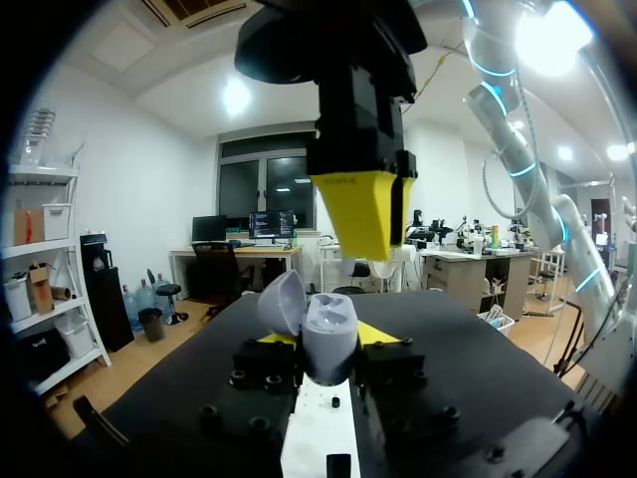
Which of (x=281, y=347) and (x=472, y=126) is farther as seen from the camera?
(x=472, y=126)

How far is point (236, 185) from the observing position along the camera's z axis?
3.019 m

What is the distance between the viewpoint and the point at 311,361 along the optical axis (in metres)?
0.082

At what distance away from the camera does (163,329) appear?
1.396 metres

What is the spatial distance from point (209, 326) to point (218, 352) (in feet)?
0.416

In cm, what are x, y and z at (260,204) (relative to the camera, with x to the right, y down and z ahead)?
(-102.2, -58.8, 301.8)

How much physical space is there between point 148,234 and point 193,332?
1255 mm

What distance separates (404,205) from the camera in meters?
0.095

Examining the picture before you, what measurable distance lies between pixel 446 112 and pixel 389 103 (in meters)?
3.012

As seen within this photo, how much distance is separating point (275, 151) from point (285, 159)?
0.213 metres

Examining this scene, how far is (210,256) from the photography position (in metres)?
1.701

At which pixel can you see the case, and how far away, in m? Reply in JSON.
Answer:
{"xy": [330, 344], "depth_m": 0.077}

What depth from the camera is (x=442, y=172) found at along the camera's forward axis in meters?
2.458

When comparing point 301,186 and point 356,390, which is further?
point 301,186

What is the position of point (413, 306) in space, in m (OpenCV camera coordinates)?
(0.240, 0.176, 0.536)

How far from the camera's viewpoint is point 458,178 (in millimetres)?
2443

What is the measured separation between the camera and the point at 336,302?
104 millimetres

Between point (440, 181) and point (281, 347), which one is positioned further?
point (440, 181)
